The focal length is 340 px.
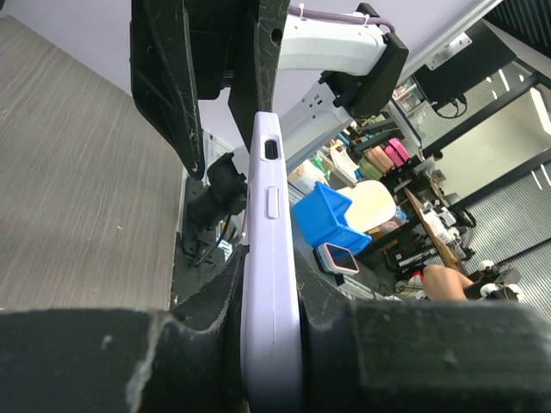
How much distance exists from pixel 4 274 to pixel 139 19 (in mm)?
327

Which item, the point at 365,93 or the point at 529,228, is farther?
the point at 529,228

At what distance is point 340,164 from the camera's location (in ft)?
4.899

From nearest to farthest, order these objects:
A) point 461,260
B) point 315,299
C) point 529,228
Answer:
1. point 315,299
2. point 461,260
3. point 529,228

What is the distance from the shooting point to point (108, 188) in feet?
1.746

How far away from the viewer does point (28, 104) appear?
50.9cm

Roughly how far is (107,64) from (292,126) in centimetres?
45.1

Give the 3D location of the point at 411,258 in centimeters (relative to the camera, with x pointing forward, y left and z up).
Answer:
(376.8, -151.8, -56.2)

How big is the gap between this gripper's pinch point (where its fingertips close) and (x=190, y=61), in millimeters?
114

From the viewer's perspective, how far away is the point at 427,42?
78.0 cm

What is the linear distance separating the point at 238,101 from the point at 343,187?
1364mm

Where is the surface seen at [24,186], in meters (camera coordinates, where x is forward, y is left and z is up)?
(0.430, 0.324, 0.028)

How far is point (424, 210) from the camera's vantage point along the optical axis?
2.991m

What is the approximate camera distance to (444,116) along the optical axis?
91.0 cm

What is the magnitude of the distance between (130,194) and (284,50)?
357 millimetres

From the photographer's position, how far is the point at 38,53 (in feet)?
1.928

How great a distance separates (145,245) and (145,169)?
0.557 feet

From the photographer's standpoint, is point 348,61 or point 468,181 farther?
point 468,181

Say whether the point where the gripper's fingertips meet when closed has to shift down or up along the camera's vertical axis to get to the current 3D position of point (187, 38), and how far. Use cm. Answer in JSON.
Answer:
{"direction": "up", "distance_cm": 11.0}

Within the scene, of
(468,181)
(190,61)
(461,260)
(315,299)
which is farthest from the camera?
(468,181)

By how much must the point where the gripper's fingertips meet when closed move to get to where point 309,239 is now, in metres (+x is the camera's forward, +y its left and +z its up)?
(0.773, -0.094, -0.067)

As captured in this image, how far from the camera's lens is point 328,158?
4.712 feet

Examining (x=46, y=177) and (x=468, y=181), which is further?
(x=468, y=181)

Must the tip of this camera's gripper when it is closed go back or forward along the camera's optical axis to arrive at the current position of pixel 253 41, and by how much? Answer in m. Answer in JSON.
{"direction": "forward", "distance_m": 0.050}

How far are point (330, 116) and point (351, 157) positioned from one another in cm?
108.9

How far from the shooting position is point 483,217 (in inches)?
157.33

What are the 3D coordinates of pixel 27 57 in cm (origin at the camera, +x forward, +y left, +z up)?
(56.4, 42.1, 25.5)
